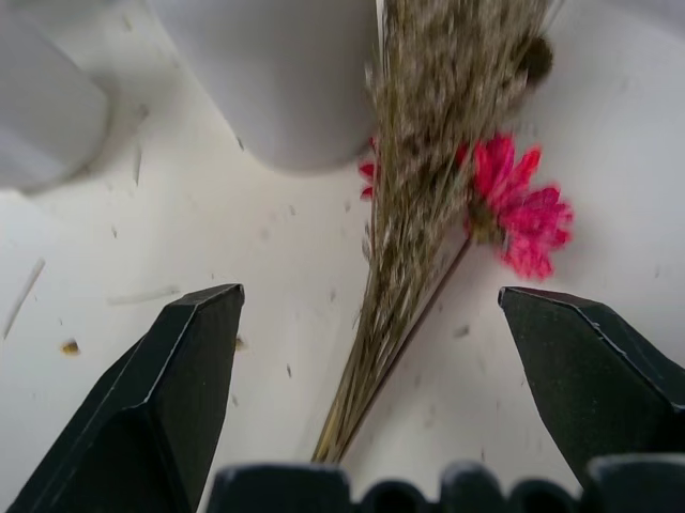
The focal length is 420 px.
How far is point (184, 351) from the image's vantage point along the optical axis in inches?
2.65

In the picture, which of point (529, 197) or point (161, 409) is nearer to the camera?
point (161, 409)

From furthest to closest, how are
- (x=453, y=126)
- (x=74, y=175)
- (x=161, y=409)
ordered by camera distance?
(x=74, y=175)
(x=453, y=126)
(x=161, y=409)

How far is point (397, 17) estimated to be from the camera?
13.0 centimetres

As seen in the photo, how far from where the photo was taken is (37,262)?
20.9cm

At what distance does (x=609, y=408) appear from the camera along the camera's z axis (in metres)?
0.067

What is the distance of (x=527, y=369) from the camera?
0.303ft

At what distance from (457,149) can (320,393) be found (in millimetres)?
105

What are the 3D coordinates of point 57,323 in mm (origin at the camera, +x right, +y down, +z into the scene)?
(-132, 32, 197)

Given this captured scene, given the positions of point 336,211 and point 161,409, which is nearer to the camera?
point 161,409

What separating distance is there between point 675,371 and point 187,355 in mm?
75

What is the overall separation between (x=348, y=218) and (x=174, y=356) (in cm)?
13.0

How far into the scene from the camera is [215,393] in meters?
0.081

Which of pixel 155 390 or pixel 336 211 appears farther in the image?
pixel 336 211

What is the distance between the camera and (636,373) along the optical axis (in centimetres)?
6.2

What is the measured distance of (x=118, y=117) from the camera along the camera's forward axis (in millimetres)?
230

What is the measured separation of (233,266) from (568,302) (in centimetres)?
14.3

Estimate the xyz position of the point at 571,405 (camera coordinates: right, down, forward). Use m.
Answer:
(0.043, 0.028, 0.076)

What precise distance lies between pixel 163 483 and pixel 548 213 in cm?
14.1

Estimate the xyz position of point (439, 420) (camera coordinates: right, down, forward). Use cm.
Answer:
(3.6, 5.9, 15.0)

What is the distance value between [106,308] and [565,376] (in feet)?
0.623

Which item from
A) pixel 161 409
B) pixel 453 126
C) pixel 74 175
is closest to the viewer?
pixel 161 409

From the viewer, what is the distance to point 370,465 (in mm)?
151
